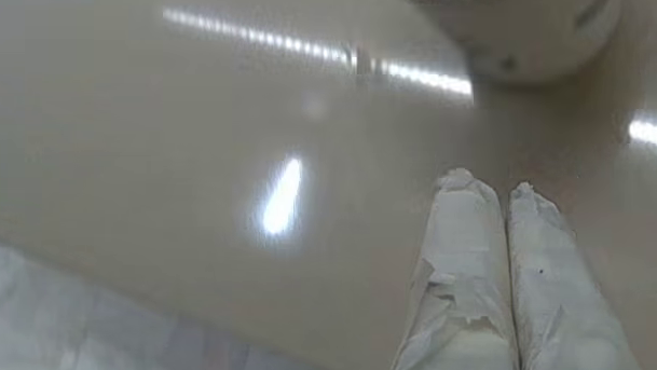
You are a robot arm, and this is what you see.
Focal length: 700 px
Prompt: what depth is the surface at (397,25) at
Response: About 23.5 centimeters

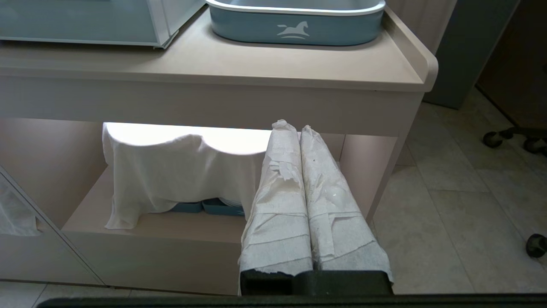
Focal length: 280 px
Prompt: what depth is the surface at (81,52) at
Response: About 46.6 centimeters

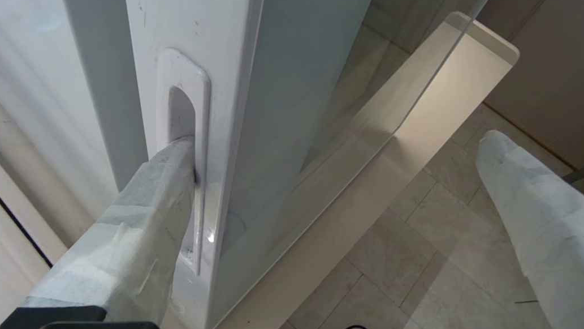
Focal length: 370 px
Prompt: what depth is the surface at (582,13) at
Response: About 169.6 centimeters

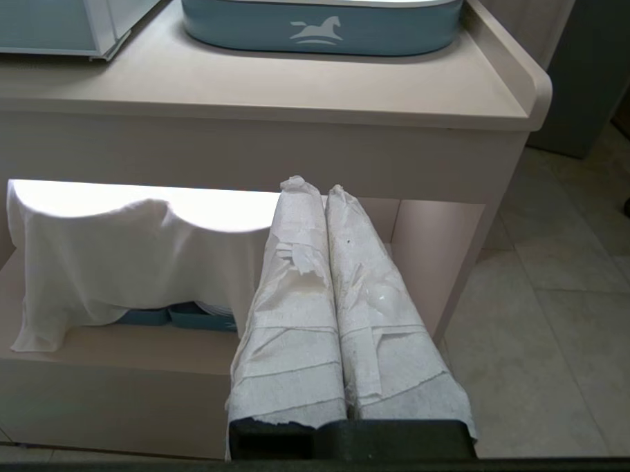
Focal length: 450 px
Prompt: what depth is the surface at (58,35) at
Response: About 42.6 centimeters

